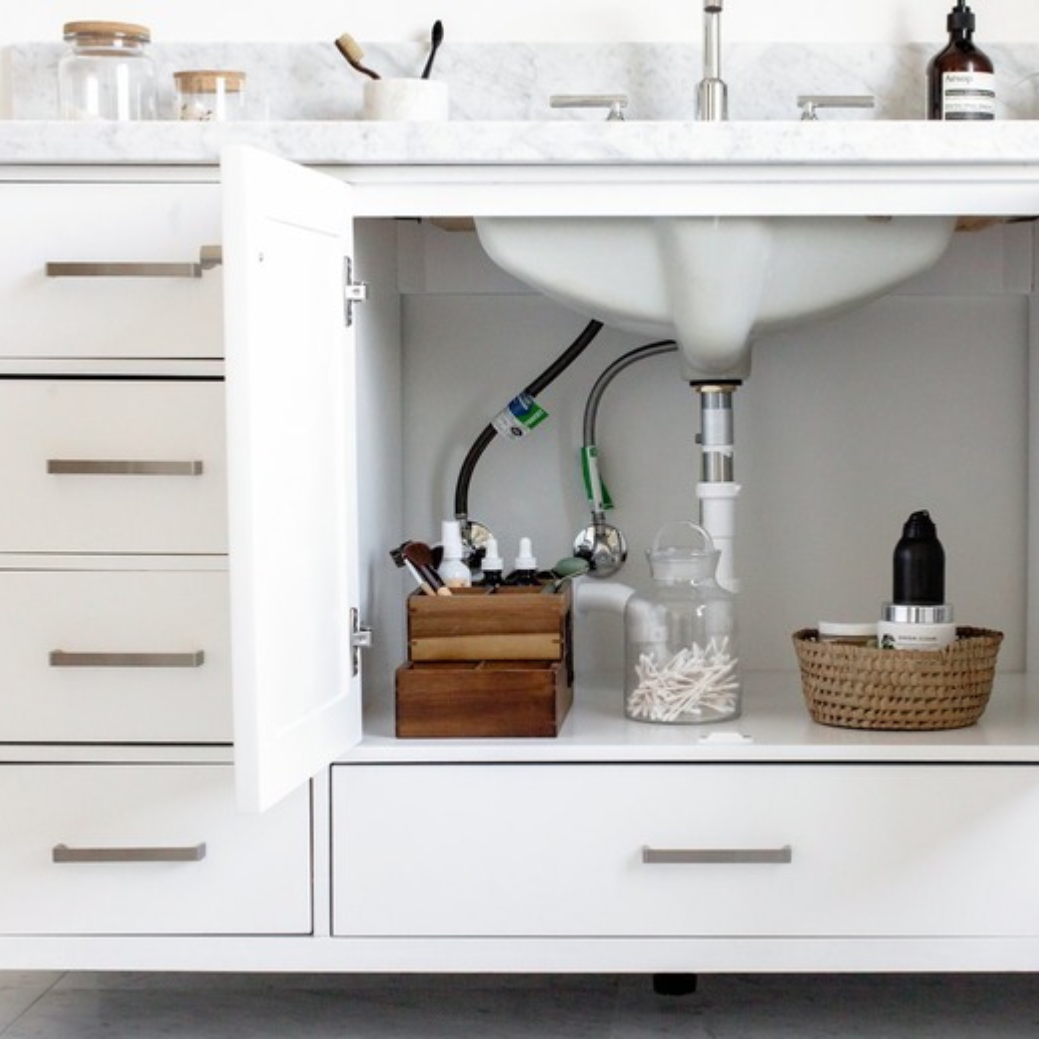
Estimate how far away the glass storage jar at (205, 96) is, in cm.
193.8
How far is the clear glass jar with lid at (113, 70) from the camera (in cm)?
194.4
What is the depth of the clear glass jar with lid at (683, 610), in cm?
180.6
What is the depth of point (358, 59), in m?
1.942
